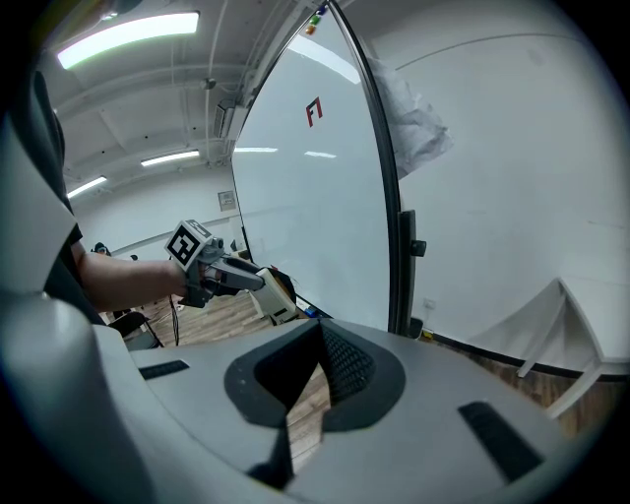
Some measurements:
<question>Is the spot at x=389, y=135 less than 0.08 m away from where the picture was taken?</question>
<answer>no</answer>
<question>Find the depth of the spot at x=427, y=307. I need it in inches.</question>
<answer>It's about 39.2 in away.</answer>
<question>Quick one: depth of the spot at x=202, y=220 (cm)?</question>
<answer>357.7 cm from the camera.</answer>
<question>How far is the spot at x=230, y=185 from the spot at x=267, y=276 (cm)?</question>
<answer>approx 475.7 cm</answer>
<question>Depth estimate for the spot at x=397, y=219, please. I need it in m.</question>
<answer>Estimated at 0.206 m.</answer>
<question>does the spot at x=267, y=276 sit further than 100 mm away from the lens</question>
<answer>yes</answer>
